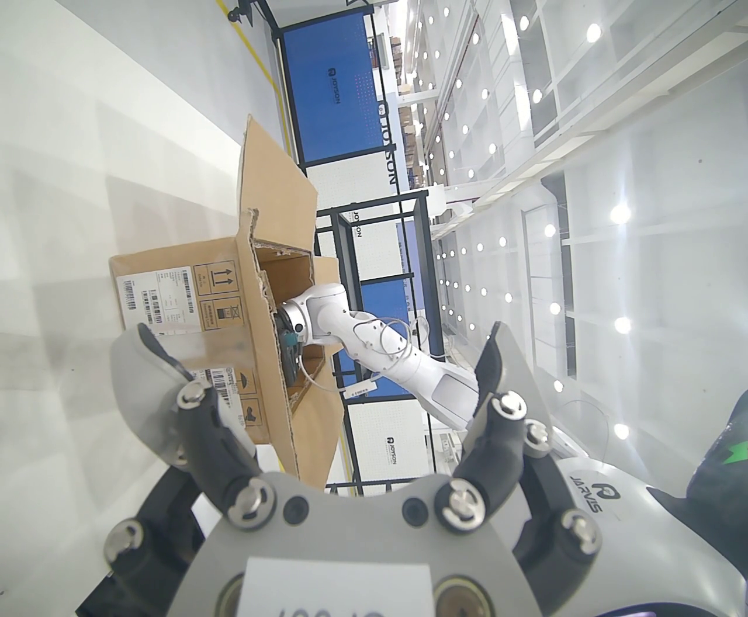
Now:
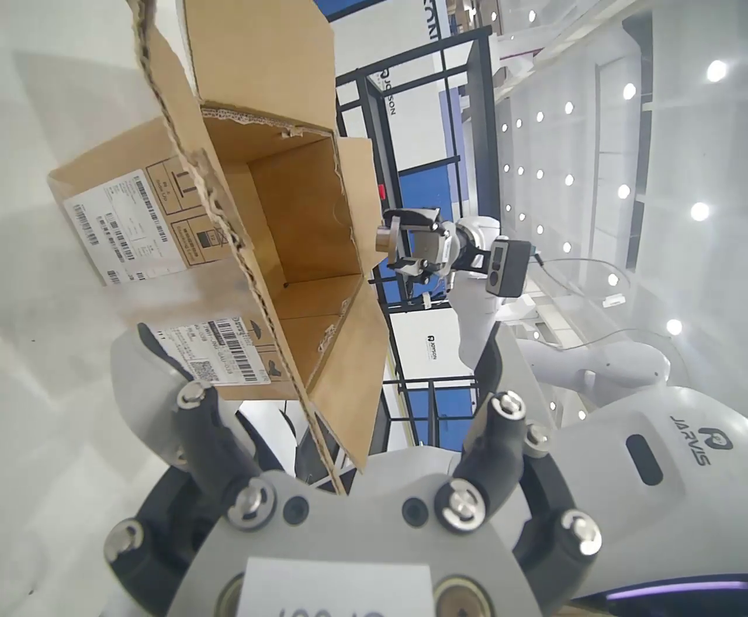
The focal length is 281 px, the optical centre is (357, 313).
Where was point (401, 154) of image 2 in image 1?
[363, 269]
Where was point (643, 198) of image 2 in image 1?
[572, 314]
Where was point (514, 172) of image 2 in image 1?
[462, 289]
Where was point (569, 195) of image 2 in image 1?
[510, 310]
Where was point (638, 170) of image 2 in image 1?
[565, 291]
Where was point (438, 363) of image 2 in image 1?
[397, 468]
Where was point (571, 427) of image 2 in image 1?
hidden
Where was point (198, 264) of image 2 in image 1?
[211, 330]
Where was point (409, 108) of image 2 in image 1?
[372, 234]
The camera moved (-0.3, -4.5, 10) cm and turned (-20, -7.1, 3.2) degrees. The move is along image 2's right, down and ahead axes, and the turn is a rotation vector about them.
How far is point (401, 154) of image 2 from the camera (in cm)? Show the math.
Match in image 1: (363, 269)
Lens distortion: small
With the camera's turn undone = (363, 269) rotated by (20, 7.1, -3.2) degrees = (396, 155)
Disparity in x = 396 − 401 = -5 px, too small to triangulate
Depth by eye ≈ 271.6 cm
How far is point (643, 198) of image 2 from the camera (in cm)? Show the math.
Match in image 1: (572, 314)
Lens distortion: too large to triangulate
Depth by eye ≈ 344.0 cm
